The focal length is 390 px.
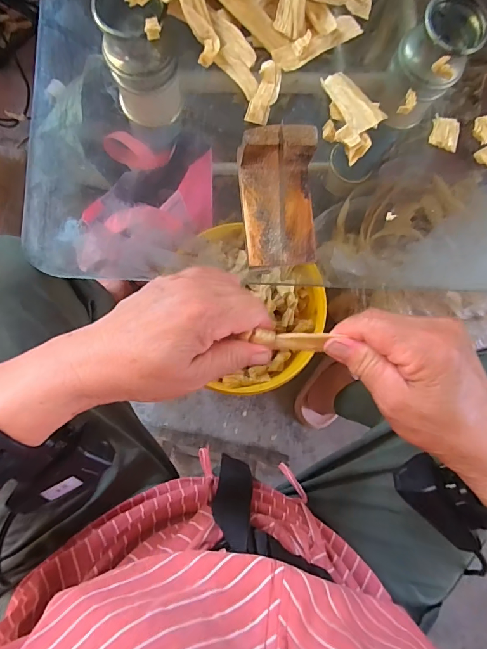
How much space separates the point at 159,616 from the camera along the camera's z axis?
8.02 inches

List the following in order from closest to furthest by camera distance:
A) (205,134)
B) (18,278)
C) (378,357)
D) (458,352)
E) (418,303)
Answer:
(458,352) < (378,357) < (18,278) < (205,134) < (418,303)

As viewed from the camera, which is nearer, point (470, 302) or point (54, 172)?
point (54, 172)

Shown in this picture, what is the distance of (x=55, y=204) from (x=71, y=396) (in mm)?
212

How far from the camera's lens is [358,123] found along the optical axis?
370 mm

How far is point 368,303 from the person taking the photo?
0.698 meters

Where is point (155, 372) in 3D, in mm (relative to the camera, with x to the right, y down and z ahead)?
(-50, 27, 224)

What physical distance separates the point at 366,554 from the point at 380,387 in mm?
239

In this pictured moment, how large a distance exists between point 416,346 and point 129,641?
20.7 cm

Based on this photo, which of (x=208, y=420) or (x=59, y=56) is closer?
(x=59, y=56)

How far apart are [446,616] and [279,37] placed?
1090 mm

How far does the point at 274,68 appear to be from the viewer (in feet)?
1.198

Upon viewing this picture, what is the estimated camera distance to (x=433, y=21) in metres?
0.414

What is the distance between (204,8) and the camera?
35.8 cm

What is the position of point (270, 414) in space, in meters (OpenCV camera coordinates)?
(0.055, 0.184, 0.809)

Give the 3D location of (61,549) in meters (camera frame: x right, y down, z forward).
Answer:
(-0.159, 0.196, 0.346)

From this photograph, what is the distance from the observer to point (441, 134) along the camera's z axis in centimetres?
38.5

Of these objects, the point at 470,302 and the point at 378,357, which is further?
the point at 470,302

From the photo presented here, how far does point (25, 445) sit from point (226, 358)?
126mm

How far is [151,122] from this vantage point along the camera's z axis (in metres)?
0.518

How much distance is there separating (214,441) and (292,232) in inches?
21.65

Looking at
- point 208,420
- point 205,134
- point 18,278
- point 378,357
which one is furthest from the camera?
point 208,420

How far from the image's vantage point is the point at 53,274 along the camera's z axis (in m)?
0.348
